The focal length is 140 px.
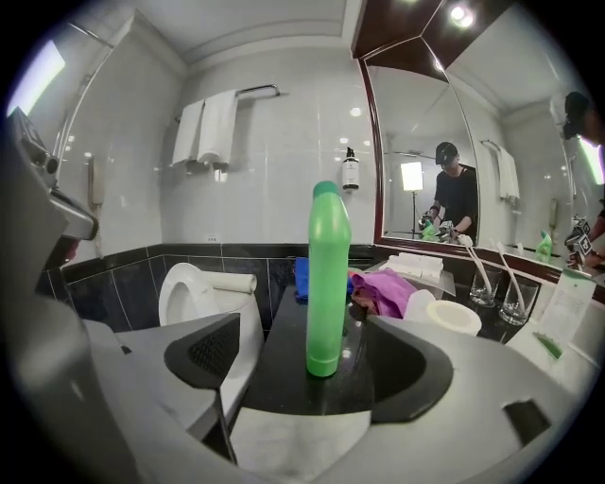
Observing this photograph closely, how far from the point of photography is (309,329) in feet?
0.47

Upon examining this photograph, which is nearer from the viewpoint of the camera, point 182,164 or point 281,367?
point 281,367

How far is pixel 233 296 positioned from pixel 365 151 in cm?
83.0

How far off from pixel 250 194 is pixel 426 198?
74.3 cm

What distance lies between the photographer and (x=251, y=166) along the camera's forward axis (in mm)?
559

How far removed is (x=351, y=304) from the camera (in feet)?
1.02

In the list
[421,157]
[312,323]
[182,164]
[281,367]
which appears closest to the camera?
[312,323]

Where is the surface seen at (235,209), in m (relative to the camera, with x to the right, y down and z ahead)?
(-0.298, -0.155, 0.592)

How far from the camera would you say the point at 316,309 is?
0.13 m

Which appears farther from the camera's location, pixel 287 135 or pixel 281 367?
pixel 287 135

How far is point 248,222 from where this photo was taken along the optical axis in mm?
598

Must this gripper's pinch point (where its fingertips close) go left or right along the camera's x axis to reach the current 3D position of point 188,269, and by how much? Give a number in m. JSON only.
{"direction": "left", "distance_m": 0.402}

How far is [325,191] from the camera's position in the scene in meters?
0.13

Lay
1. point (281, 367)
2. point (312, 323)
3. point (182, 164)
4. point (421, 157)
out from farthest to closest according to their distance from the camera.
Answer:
point (182, 164), point (421, 157), point (281, 367), point (312, 323)

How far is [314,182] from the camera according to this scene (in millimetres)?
554

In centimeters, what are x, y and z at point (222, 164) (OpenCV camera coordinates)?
(-37.3, -37.3, 56.2)

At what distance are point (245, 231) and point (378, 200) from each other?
583 millimetres

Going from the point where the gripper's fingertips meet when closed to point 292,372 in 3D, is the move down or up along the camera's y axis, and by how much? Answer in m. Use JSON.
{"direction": "down", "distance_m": 0.123}

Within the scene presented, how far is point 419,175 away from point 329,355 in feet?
2.24

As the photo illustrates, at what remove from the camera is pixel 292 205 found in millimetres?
575

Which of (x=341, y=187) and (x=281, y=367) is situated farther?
(x=341, y=187)

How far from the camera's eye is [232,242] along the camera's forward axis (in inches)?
24.29

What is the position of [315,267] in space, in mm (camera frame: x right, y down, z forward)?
(11, 21, 128)

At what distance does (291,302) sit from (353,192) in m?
0.47

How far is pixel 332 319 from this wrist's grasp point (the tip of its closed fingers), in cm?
4.5

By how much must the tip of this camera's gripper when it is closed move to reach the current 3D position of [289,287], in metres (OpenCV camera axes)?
(-0.030, 0.072, 0.291)

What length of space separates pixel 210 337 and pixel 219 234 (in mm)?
669
